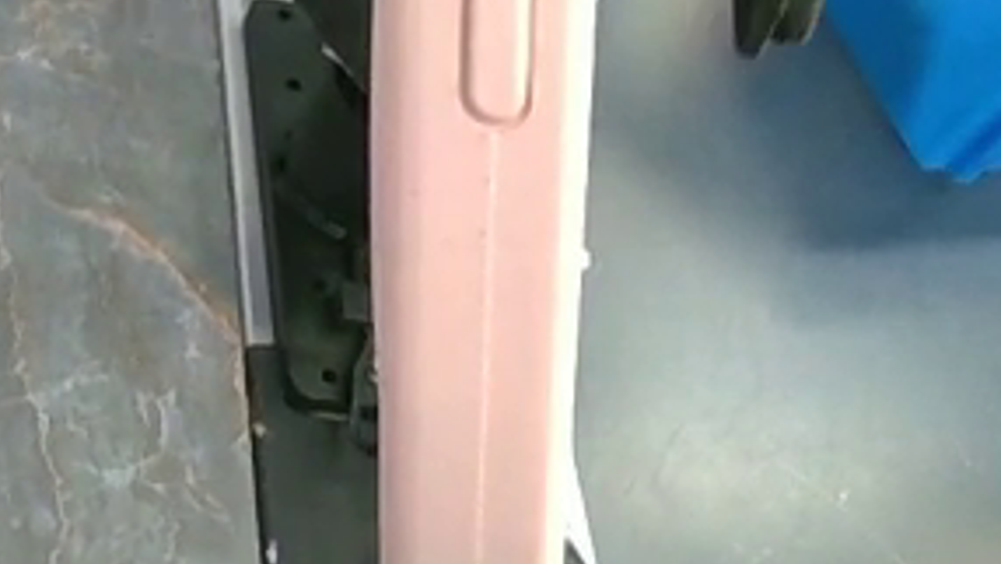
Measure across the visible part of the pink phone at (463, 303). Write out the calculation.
True span ≈ 1.2 cm
Opposite edges: (376, 302), (575, 305)
Apparent span = sqrt((575 - 376)^2 + (305 - 302)^2) = 199 px
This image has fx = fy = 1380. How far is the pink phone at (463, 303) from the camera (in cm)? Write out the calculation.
Depth = focal length * true span / apparent span = 1380 * 1.2 / 199 = 8.3 cm
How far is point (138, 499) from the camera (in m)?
0.446
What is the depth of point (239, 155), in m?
0.543
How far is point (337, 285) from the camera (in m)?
0.516
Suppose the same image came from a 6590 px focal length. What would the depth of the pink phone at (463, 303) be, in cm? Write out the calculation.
Depth = focal length * true span / apparent span = 6590 * 1.2 / 199 = 39.7 cm
